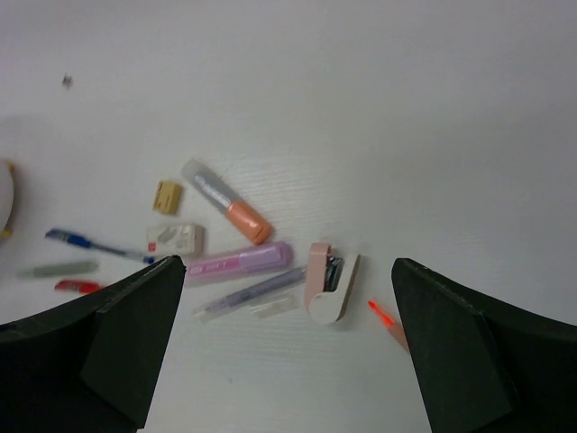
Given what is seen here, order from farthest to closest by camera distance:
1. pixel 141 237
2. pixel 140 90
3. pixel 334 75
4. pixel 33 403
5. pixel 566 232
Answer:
pixel 140 90 → pixel 141 237 → pixel 334 75 → pixel 566 232 → pixel 33 403

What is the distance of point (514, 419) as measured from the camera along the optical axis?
0.07 metres

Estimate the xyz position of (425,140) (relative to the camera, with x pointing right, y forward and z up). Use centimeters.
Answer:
(12.3, 31.1, 6.6)

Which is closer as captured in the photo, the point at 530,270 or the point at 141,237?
the point at 530,270

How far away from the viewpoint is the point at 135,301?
0.347 feet

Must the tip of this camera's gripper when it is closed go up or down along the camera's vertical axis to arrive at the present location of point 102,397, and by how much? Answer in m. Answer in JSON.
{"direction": "down", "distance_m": 0.024}

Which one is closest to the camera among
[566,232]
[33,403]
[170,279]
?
[33,403]

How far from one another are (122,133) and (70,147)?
0.250 feet

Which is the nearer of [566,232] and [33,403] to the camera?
[33,403]

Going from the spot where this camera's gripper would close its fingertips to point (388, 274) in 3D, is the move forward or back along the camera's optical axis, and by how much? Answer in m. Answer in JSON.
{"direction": "forward", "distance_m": 0.150}

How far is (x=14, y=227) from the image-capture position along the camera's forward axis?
433mm

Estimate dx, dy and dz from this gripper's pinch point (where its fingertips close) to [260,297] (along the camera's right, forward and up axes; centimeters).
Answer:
(-2.3, 17.6, -5.4)

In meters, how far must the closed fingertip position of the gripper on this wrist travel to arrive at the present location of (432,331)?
0.06

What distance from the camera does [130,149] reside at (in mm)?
404

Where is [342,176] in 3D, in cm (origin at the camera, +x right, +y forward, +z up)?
(5.2, 32.7, 3.6)

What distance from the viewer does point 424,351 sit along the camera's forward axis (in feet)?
0.37

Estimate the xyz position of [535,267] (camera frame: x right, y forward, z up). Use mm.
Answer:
(192, 269, -40)

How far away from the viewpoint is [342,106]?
340 mm

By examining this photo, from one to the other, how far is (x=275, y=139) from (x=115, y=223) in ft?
0.65

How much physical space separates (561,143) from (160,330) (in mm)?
322

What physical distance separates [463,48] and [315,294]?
25.7 cm

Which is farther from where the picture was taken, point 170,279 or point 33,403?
point 170,279

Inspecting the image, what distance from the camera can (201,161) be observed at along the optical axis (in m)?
0.37

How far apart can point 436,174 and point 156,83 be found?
0.32 m

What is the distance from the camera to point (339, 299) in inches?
11.11

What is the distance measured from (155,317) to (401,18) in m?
0.35

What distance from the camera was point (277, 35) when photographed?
0.38m
